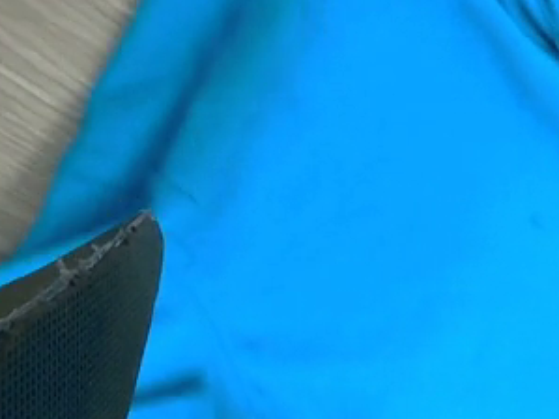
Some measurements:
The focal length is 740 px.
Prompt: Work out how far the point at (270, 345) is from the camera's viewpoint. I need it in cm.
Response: 29.9cm

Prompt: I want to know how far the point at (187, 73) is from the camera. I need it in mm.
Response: 261mm

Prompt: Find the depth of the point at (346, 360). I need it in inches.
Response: 12.4in

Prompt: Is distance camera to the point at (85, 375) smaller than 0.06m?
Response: No

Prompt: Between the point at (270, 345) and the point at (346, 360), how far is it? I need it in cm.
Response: 3.7cm

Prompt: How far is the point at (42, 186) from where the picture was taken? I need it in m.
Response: 0.256m

